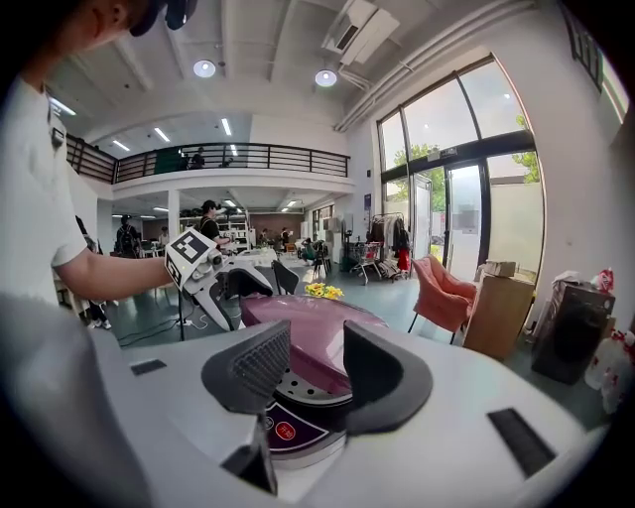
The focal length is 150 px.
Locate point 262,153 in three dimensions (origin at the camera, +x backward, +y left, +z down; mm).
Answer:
(-3881, 1681, -2868)

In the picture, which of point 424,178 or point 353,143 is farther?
point 353,143

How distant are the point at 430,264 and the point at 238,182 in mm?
4575

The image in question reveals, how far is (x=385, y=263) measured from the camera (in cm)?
355.3

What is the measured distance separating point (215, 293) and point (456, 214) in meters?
3.46

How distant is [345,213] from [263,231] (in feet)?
12.81

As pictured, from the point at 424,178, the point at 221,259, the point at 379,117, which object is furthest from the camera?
the point at 379,117

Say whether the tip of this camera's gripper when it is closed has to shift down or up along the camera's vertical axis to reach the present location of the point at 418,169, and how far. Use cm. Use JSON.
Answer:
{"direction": "up", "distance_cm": 185.3}

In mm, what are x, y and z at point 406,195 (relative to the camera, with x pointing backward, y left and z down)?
(-3269, -2142, -1312)

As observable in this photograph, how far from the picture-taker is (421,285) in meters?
1.43

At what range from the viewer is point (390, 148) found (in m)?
3.49

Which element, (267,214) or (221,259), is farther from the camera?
(267,214)

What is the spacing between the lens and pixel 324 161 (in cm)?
453.4

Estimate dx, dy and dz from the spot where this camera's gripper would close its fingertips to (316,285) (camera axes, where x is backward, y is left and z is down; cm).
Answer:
(-64.0, 0.7, 12.8)

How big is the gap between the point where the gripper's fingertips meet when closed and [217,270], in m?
0.25

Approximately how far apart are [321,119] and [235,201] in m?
4.68

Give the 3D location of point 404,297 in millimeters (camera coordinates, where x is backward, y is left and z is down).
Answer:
(-2493, -1579, 884)

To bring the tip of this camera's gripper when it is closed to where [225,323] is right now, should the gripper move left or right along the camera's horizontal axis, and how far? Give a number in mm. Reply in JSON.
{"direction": "left", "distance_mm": 141}

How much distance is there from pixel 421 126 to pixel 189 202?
8.37m

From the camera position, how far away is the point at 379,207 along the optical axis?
12.984 ft

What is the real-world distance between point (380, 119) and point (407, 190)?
2.50m

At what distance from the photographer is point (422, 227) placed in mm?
3215

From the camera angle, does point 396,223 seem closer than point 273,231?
Yes

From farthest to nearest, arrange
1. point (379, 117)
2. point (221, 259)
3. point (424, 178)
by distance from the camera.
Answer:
point (379, 117) → point (424, 178) → point (221, 259)

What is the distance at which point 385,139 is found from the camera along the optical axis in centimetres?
359.7

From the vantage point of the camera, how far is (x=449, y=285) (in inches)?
57.55

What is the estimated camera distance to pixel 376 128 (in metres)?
3.64
